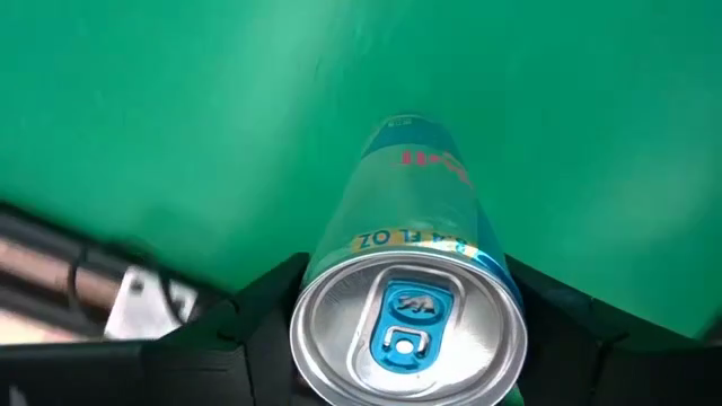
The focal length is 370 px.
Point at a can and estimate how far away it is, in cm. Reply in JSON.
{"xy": [410, 331], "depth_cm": 7.9}
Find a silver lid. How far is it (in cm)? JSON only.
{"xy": [469, 373], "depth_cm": 8.3}
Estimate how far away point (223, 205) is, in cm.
24.9
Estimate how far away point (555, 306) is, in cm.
7.2
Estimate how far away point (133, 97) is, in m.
0.226
